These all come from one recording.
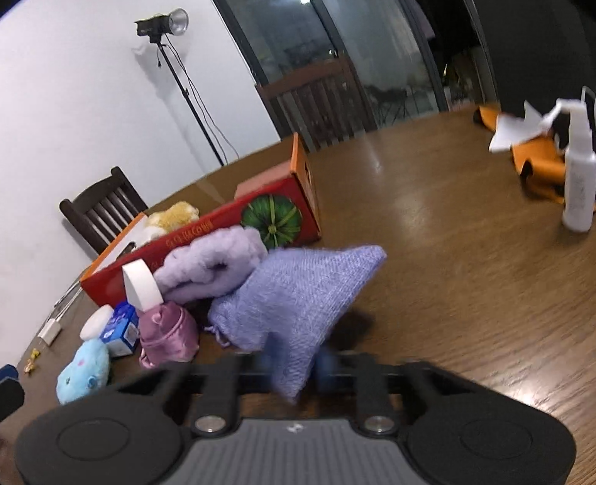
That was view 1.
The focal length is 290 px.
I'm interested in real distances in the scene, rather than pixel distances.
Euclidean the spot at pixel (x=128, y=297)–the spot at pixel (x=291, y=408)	18.1 centimeters.
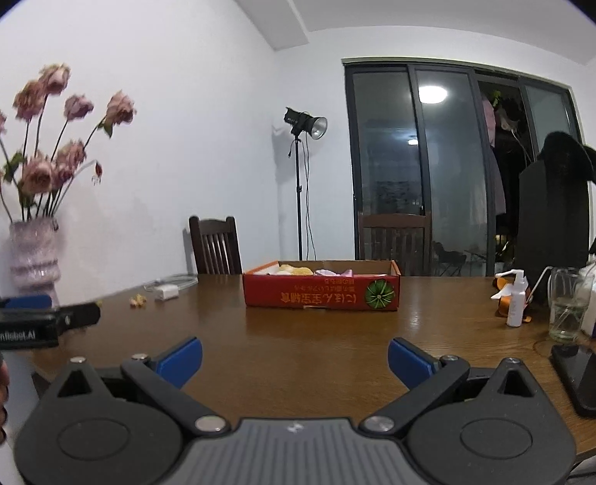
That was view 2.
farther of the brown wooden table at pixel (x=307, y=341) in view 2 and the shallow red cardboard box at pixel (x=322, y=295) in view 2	The shallow red cardboard box.
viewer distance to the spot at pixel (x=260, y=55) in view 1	164.2 centimeters.
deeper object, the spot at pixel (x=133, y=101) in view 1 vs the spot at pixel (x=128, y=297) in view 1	The spot at pixel (x=133, y=101) in view 1.
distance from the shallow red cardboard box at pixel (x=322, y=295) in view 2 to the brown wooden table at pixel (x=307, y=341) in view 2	16.3 centimeters.
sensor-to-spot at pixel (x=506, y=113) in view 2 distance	231.8 centimeters.
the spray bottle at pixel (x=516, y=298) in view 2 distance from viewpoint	37.7 centimeters.
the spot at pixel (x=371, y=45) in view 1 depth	158.4 centimeters.
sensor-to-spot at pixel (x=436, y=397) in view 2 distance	6.2 centimeters.
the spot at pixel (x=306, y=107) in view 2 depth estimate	224.6 centimeters.
